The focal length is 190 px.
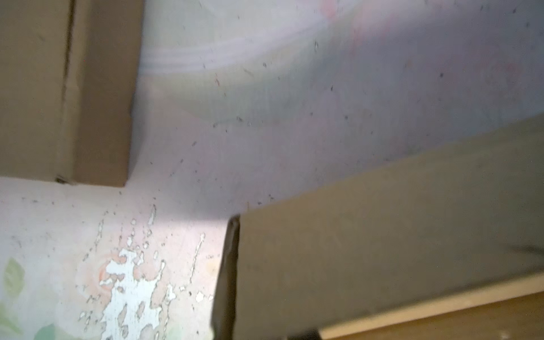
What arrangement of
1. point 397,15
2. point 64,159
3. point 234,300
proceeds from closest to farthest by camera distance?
1. point 234,300
2. point 64,159
3. point 397,15

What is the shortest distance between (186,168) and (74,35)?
0.09 m

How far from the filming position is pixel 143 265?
16.4 cm

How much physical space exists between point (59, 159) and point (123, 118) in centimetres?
5.3

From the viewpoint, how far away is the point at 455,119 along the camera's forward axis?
17.6 centimetres

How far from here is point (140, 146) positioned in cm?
16.1

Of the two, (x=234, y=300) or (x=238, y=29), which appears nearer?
(x=234, y=300)

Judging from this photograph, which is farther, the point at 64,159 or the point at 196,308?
the point at 196,308

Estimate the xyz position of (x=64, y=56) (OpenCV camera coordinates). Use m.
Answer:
(-0.112, -0.068, 0.107)

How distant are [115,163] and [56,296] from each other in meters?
0.12

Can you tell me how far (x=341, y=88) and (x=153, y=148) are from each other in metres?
0.17

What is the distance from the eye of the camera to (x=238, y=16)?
0.535 feet

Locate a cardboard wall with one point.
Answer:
(382, 250)

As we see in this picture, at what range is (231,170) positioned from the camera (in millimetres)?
165

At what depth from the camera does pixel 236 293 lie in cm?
8.7

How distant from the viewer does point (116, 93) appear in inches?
5.36

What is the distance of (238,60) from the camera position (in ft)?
0.54

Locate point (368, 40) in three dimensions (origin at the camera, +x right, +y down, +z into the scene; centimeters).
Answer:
(9.3, -12.1, 17.0)
